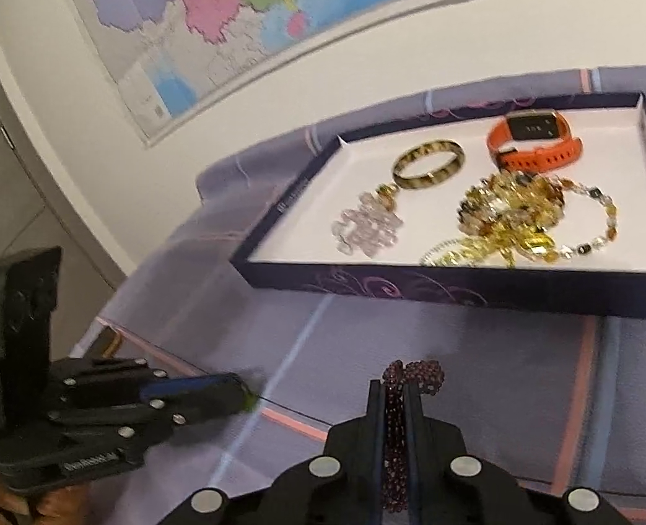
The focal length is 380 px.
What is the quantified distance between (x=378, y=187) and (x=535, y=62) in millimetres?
206

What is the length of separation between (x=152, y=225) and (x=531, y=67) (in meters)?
1.060

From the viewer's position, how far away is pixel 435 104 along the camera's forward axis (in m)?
0.362

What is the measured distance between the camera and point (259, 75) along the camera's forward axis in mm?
487

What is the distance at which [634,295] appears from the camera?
11.7cm

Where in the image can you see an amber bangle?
(428,164)

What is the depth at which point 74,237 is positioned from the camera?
128.5cm

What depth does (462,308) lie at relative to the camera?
7.35 inches

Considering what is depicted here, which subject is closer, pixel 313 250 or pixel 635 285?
pixel 635 285

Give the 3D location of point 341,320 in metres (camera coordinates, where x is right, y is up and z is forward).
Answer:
(0.011, -0.035, 0.229)

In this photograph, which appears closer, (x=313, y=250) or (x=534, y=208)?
(x=534, y=208)

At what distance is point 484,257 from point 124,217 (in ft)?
4.108

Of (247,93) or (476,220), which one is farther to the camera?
(247,93)

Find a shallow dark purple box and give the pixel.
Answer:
(449,285)

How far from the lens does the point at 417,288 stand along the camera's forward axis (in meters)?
0.197

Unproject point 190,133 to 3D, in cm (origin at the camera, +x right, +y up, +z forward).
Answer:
(-25.8, 24.5, 66.4)

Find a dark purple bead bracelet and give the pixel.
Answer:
(424, 375)

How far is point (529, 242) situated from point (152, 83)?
70.4 centimetres

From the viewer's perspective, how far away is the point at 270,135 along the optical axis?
560 millimetres

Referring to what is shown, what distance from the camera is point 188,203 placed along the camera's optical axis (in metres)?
0.854

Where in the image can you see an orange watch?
[533,142]
